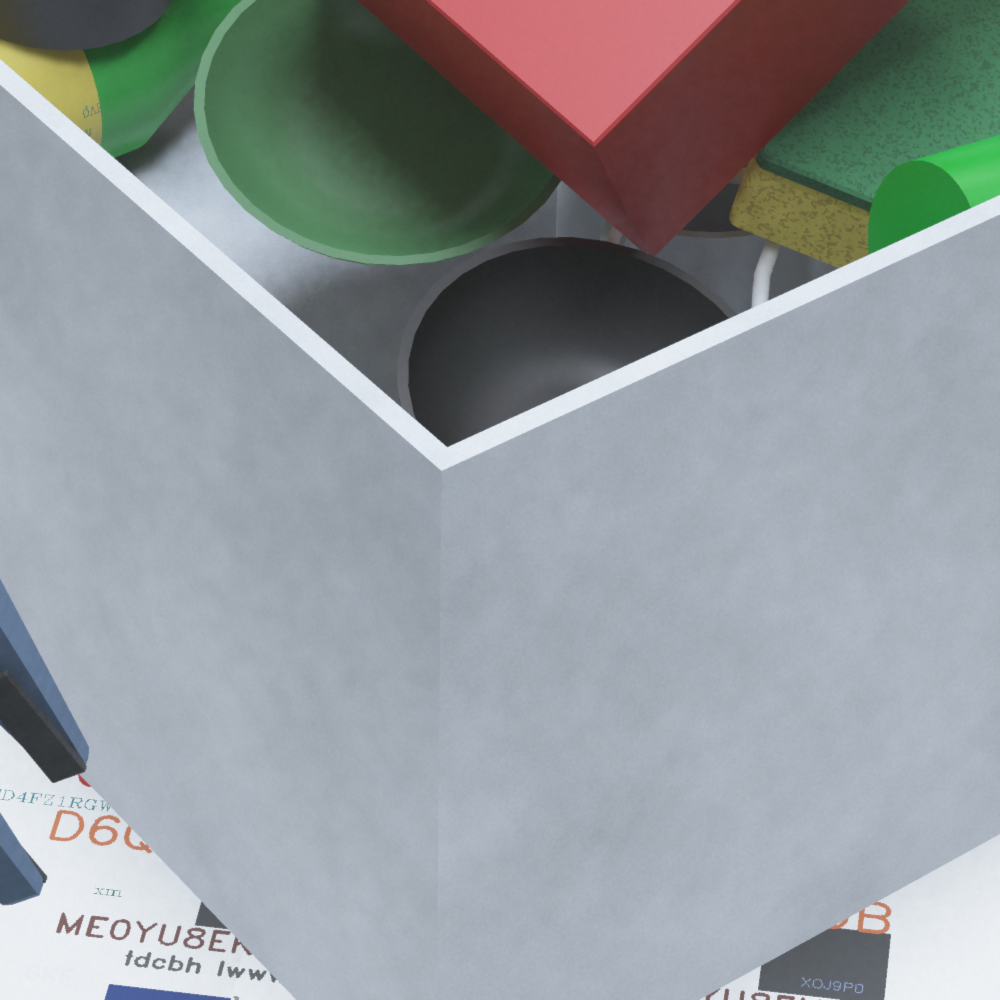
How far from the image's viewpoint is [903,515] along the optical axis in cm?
105.0

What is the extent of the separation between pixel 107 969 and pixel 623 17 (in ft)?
0.94

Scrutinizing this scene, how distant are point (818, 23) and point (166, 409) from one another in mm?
242

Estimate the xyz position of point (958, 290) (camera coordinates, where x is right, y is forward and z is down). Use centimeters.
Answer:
(10.9, 101.3, -5.0)

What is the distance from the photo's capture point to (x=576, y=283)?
119.0 cm

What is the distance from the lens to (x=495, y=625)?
0.97m

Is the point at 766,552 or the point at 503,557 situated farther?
the point at 766,552

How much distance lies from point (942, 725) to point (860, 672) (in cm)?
4.7

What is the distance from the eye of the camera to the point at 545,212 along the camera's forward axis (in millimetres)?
1374

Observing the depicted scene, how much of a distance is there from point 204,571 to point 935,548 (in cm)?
18.3

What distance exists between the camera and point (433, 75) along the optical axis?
126.4cm

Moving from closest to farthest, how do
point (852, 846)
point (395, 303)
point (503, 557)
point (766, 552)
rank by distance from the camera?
point (503, 557), point (766, 552), point (852, 846), point (395, 303)

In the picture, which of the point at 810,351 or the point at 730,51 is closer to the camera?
the point at 810,351

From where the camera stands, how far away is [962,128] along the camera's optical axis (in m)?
1.22

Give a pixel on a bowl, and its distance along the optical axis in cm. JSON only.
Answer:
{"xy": [355, 138], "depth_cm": 125.0}

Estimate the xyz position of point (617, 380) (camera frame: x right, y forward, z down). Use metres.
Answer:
(0.026, 0.956, -0.027)

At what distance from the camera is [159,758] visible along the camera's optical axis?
112.2 centimetres

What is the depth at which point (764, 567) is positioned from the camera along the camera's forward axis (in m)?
1.02
